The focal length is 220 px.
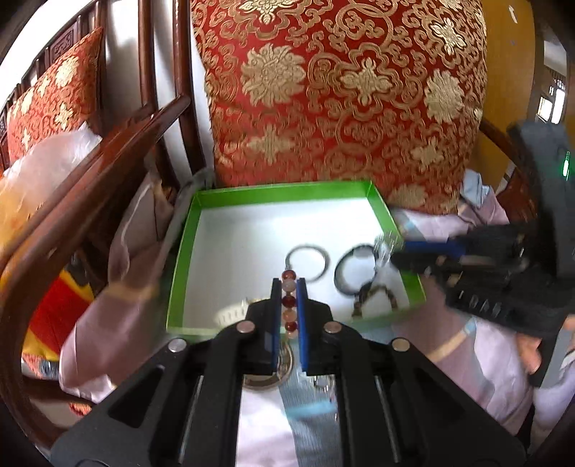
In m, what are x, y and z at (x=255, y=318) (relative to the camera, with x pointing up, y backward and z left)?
(-0.038, -0.085, 0.013)

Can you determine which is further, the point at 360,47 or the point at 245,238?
the point at 245,238

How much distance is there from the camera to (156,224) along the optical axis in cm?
24.3

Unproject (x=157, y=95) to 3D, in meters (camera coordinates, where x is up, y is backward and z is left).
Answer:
(0.286, -0.349, 0.279)

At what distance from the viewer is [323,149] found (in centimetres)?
26.9

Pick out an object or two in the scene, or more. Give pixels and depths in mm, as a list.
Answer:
- green box (280, 189): 316 mm

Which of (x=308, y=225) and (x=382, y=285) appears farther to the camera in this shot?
(x=308, y=225)

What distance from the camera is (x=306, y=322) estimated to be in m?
0.083

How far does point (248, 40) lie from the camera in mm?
171

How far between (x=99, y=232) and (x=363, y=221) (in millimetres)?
358

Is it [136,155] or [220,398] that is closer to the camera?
[220,398]

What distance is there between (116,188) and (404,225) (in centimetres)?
41.9

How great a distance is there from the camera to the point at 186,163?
444 millimetres

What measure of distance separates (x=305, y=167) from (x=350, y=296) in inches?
7.21

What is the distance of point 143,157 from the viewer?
0.742 feet

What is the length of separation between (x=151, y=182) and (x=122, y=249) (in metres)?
0.095

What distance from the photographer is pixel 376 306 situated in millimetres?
258

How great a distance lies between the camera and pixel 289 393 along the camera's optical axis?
0.194m
